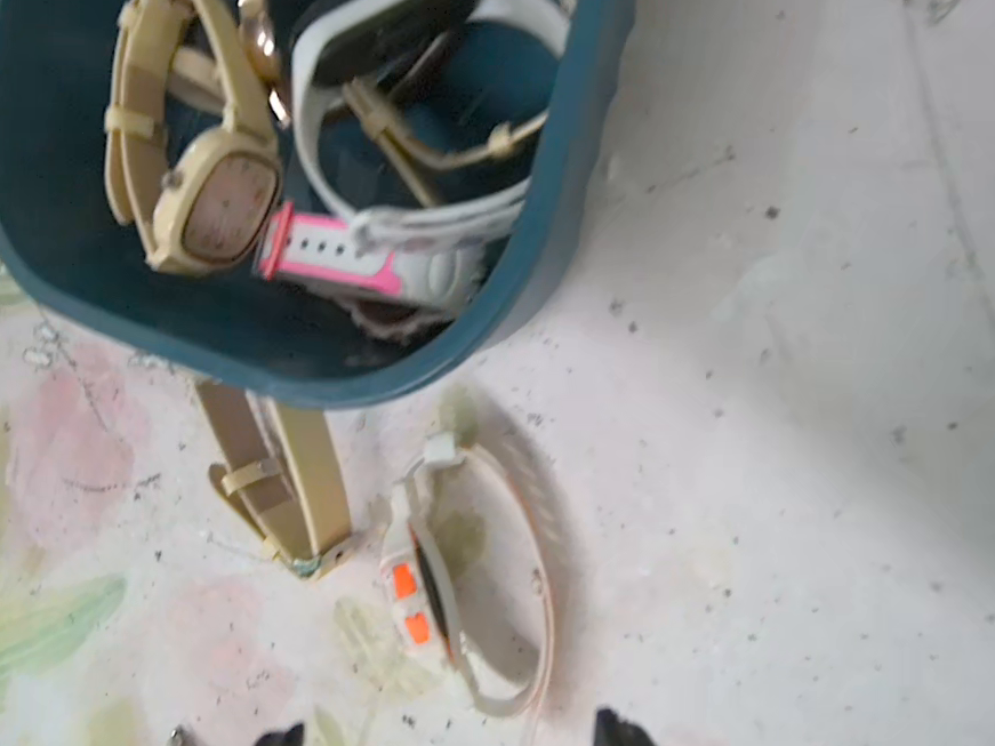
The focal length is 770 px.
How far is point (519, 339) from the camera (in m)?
0.21
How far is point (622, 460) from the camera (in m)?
0.20
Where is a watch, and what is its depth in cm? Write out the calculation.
Pixel: (202, 208)
Opposite edges: (105, 120), (270, 117)
Size in the image = √((270 - 105)² + (120 - 117)²) = 165 px
Actual size ≈ 4.3 cm
Distance = focal length × actual size / size in the image = 770 × 4.3 / 165 = 20.1 cm
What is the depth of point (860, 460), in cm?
17.3
